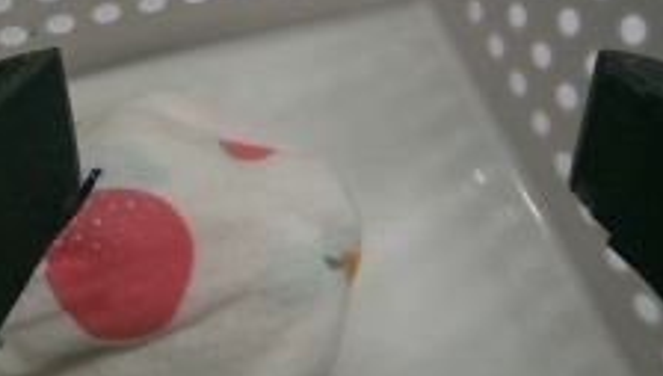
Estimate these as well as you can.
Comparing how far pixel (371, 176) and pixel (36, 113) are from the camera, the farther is pixel (371, 176).
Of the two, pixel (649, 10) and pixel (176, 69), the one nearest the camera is pixel (649, 10).
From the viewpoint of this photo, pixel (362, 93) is 22.1 cm away.
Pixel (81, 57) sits 20.6 cm from the camera.
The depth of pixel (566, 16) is 18.0 cm.
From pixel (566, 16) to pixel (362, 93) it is 7.0 cm.
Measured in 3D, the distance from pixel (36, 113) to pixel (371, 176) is 13.4 cm.
